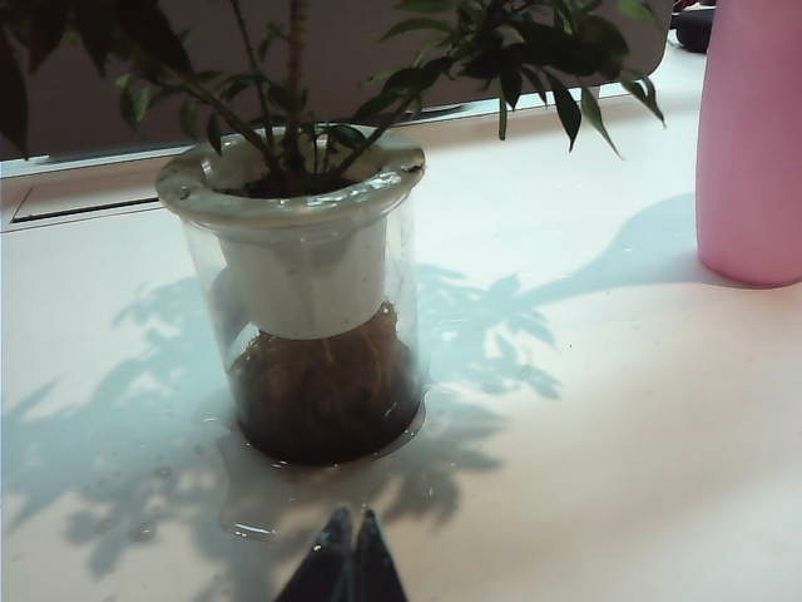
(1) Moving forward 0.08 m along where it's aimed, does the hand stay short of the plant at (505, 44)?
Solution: yes
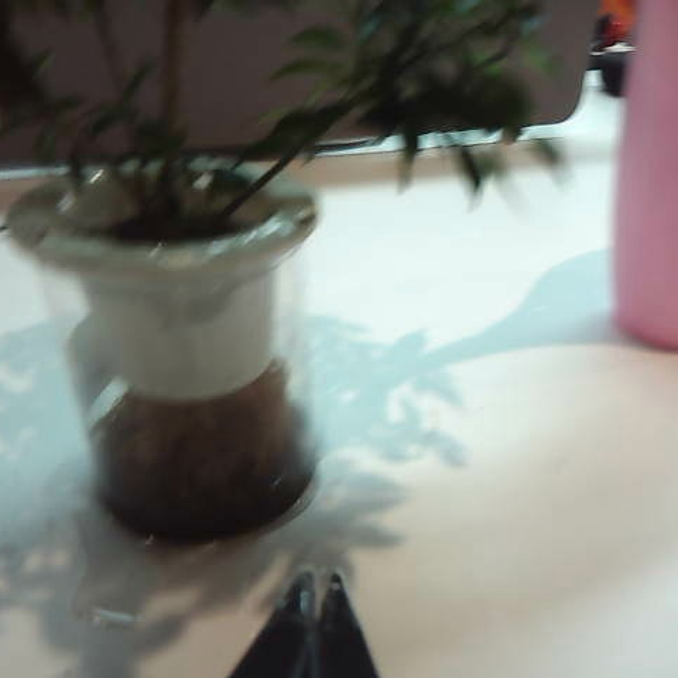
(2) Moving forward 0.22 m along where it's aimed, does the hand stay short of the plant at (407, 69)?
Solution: no
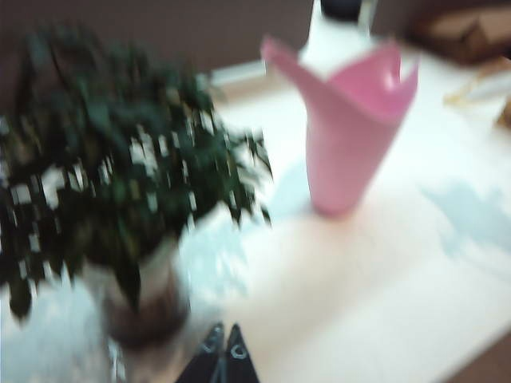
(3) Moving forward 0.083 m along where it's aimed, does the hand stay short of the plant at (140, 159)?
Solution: yes
